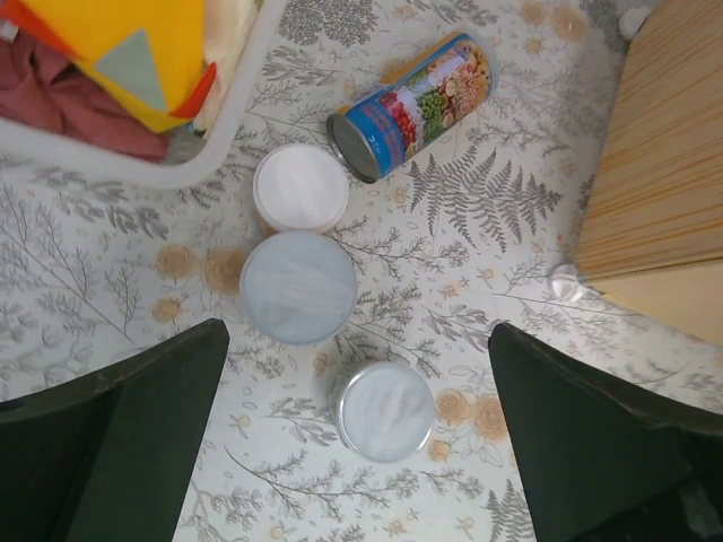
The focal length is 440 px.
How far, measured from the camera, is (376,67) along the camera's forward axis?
40.7 centimetres

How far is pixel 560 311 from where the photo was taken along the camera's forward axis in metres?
0.413

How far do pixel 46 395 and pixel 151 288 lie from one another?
0.913 ft

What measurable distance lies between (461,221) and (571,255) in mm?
116

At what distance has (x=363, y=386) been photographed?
0.297 metres

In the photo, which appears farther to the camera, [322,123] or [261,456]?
[322,123]

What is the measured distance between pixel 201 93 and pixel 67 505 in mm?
282

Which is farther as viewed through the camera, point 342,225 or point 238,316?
point 342,225

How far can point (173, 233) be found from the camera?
1.149 ft

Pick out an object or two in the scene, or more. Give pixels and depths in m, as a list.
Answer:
- short pale-lidded can [384, 410]: 0.298 m
- pale-lidded jar [299, 286]: 0.279 m
- white-lidded jar [302, 188]: 0.301 m
- white basket [227, 125]: 0.265 m
- slim multicoloured can [418, 104]: 0.337 m

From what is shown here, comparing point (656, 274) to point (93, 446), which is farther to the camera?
point (656, 274)

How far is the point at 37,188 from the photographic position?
0.333 m

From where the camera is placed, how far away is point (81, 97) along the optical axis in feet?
1.029

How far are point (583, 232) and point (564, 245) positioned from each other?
0.82 inches

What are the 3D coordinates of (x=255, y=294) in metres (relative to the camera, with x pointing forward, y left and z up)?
(0.274, 0.067, -0.011)

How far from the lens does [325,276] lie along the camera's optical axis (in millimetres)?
283

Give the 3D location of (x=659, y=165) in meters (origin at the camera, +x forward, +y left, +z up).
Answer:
(0.350, -0.238, 0.090)

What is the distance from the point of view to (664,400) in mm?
82
